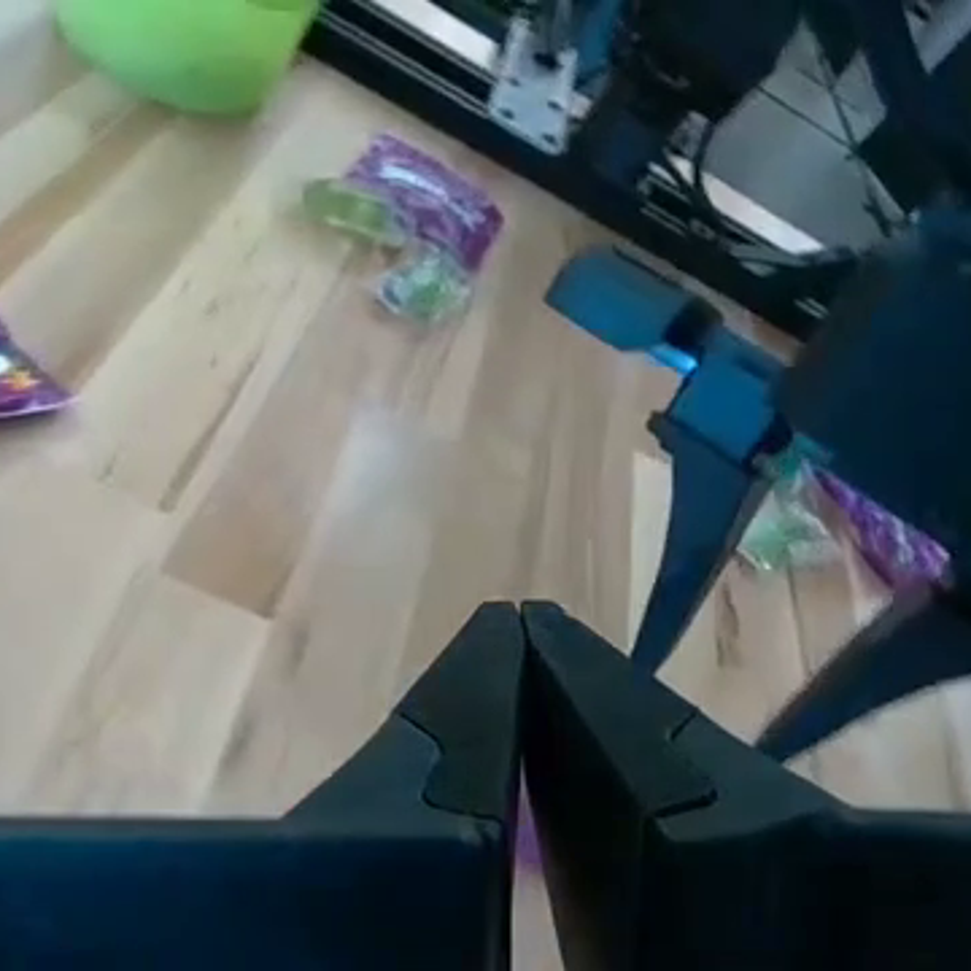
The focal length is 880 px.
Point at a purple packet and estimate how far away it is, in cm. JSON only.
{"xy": [449, 211], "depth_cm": 46.9}
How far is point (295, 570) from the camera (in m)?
0.293
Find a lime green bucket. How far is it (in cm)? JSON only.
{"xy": [198, 52], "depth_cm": 39.8}
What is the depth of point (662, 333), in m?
0.207
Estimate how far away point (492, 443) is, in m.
0.378
